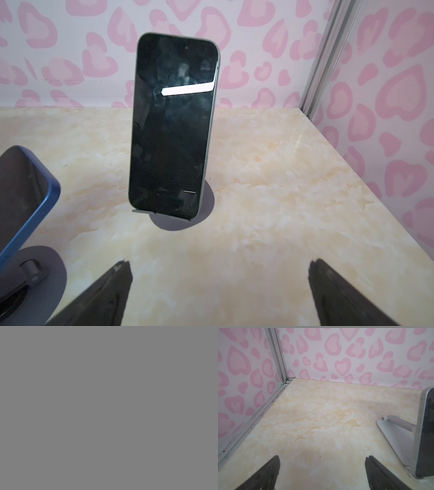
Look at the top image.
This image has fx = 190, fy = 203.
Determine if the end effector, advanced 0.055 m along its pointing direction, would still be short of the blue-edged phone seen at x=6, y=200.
No.

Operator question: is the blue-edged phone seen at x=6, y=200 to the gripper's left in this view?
Yes.

